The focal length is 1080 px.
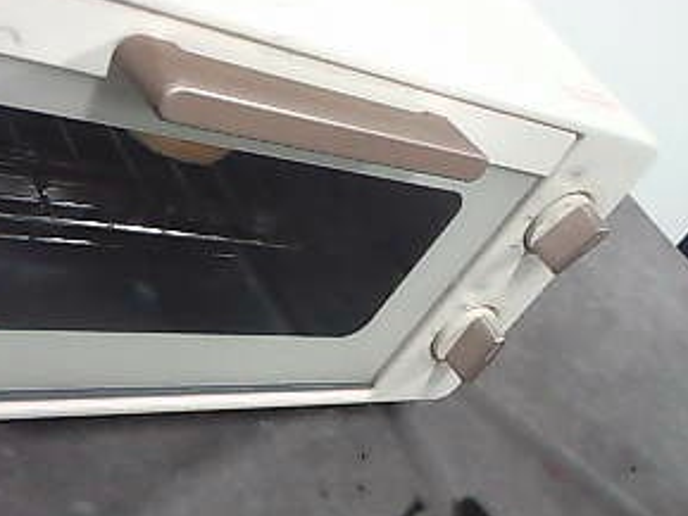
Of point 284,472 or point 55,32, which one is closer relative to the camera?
point 55,32

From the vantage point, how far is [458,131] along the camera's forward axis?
381 mm

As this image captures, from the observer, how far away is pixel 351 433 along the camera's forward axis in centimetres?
55.0

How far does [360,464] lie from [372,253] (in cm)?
13.1

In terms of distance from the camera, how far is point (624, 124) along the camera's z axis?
1.519 feet

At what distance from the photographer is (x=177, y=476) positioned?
462 millimetres

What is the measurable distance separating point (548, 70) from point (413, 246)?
0.095 m

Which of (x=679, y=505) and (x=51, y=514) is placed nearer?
(x=51, y=514)

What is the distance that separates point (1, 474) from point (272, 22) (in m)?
0.206

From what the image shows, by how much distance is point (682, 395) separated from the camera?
819 millimetres

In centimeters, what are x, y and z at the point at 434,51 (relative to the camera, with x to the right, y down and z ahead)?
(3.3, -7.4, 38.8)

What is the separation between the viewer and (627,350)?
32.50 inches

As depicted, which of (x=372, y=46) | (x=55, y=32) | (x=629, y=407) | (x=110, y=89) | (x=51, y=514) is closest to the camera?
(x=55, y=32)

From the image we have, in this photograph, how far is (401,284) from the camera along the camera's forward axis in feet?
1.548

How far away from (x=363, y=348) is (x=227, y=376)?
0.223 feet

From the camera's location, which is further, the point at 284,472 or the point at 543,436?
the point at 543,436

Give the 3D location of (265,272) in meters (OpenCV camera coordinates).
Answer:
(-0.033, 0.006, 0.456)

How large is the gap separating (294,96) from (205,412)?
0.221 m

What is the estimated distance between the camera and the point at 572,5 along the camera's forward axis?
1167 millimetres

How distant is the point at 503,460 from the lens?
1.999ft

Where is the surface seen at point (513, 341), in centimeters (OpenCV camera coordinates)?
(11.5, 5.7, 72.8)

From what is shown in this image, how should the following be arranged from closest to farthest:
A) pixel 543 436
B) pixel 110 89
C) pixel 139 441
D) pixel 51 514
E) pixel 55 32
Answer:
1. pixel 55 32
2. pixel 110 89
3. pixel 51 514
4. pixel 139 441
5. pixel 543 436
